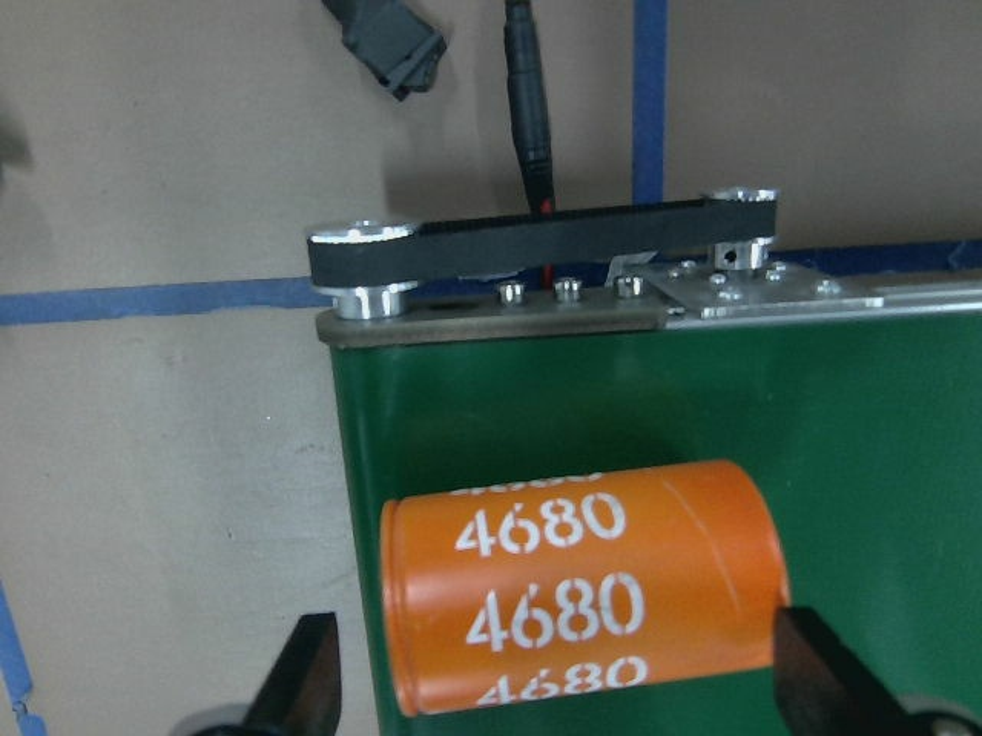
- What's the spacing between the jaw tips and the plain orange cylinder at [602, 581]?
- 2.6 cm.
